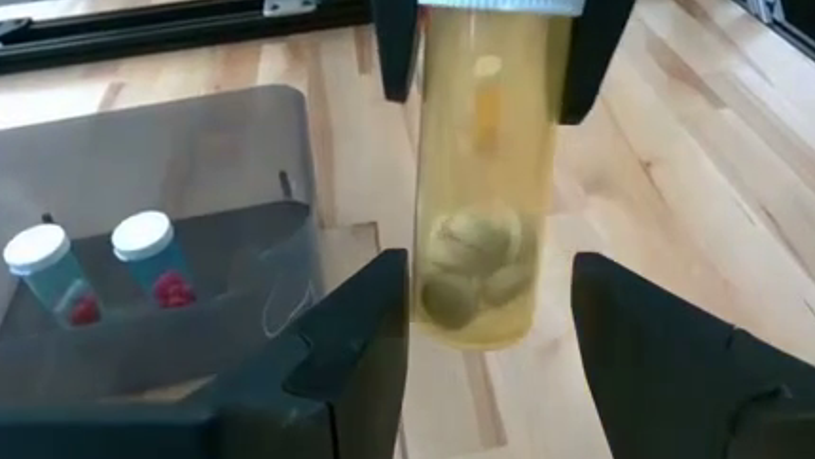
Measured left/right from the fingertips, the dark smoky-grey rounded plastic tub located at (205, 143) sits 0.15 meters left.
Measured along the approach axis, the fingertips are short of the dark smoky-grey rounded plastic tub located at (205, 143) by 0.25 meters.
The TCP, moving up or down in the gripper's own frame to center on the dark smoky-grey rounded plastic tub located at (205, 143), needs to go 0.05 meters down.
